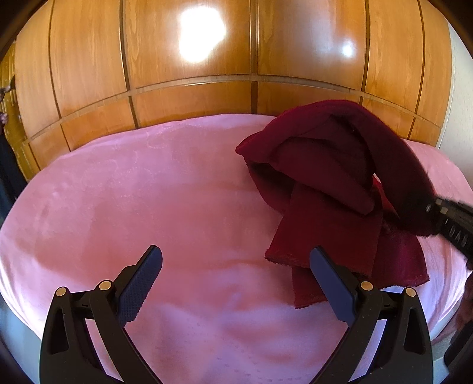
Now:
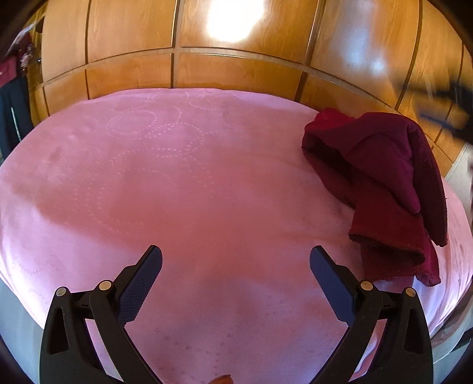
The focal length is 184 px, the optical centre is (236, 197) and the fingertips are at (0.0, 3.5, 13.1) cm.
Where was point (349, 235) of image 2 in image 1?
[266, 259]
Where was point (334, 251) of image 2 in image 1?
[265, 274]
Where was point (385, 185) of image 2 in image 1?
[318, 190]
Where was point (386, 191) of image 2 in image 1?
[318, 198]
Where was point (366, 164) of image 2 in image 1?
[292, 172]
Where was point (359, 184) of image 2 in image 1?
[295, 194]
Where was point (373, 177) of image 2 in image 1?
[304, 184]
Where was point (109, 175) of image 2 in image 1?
[83, 227]
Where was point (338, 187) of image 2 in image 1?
[277, 200]
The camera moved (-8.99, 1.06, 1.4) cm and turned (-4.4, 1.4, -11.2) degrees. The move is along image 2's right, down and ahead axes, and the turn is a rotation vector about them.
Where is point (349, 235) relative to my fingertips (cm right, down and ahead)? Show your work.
Match in image 1: (266, 259)
Lens distortion: too large to triangulate
Depth ≈ 14.6 cm
Right of the camera ≈ 10.6 cm
Down from the camera ≈ 3.6 cm
From the fingertips = (right, down, depth) − fingertips = (10.6, 3.6, 14.6) − (0.0, 3.5, 13.1) = (10.6, 0.1, 1.5) cm
Would the fingertips close on that exact spot? no
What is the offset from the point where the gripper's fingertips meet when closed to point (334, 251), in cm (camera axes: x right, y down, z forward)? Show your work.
Match in image 1: (265, 274)
Lens distortion: too large to triangulate
Depth ≈ 16.7 cm
Right of the camera ≈ 10.3 cm
Down from the camera ≈ 5.7 cm
From the fingertips = (right, down, depth) − fingertips = (10.3, 5.7, 16.7) − (0.0, 3.5, 13.1) = (10.3, 2.2, 3.6) cm
Would the fingertips close on that exact spot? no
